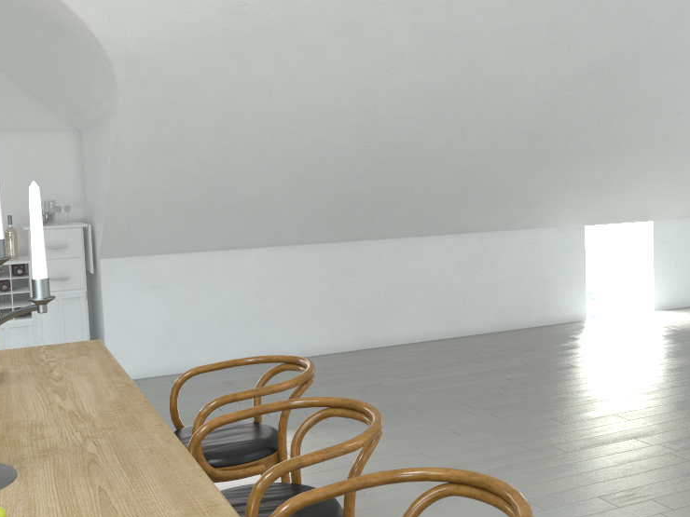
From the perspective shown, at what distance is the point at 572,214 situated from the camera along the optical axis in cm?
746

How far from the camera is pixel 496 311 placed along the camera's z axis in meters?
7.40

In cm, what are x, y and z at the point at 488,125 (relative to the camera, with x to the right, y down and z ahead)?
(103, -96, 588)

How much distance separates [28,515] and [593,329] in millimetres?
6421

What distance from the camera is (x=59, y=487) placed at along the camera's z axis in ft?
5.57

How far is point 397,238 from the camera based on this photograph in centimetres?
695

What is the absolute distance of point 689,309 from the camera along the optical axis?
8.13 meters

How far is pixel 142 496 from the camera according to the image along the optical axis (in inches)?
64.1

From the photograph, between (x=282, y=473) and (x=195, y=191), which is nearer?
(x=282, y=473)

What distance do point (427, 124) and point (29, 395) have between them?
3.77 metres

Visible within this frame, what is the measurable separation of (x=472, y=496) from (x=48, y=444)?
1.00 m

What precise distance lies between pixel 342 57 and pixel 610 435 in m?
2.62

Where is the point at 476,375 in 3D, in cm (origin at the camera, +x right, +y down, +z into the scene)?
(93, 83, 580)

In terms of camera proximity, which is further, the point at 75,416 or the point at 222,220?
the point at 222,220

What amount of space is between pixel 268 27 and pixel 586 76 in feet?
7.89

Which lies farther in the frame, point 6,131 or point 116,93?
point 6,131

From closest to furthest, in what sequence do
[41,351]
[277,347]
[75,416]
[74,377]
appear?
[75,416], [74,377], [41,351], [277,347]

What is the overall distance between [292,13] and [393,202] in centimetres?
226

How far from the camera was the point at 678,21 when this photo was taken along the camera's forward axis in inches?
214

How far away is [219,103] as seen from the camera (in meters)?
4.95

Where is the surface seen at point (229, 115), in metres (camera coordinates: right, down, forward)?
(-0.70, -0.87, 5.07)

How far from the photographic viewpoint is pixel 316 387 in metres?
5.70

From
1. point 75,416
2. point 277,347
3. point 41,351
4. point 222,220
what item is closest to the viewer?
point 75,416
